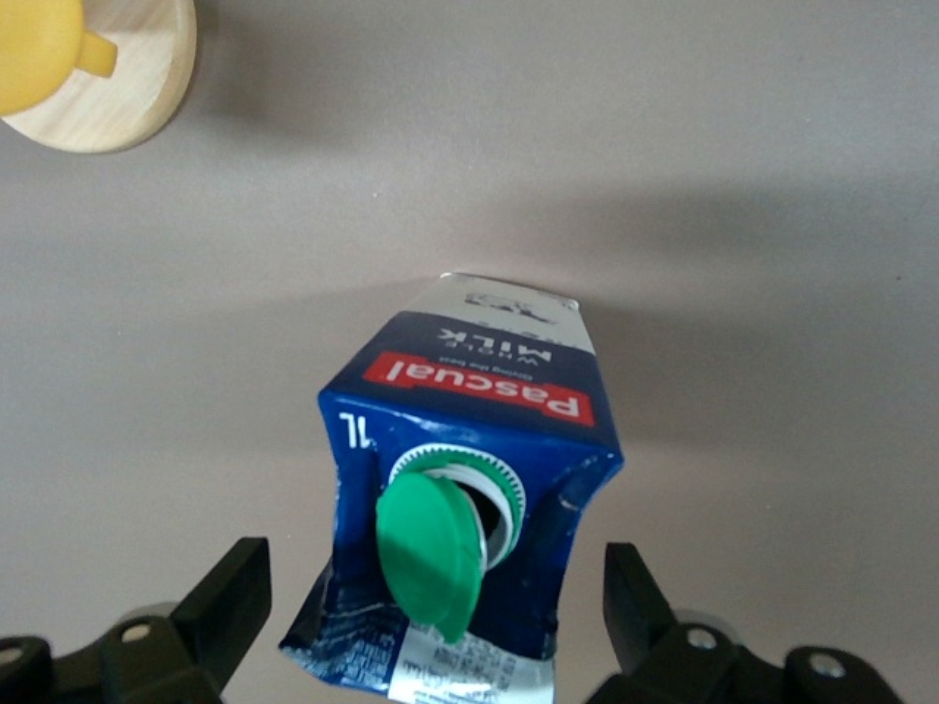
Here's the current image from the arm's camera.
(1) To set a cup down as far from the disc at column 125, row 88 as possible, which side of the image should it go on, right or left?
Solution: right
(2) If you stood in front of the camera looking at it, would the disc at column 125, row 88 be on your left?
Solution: no
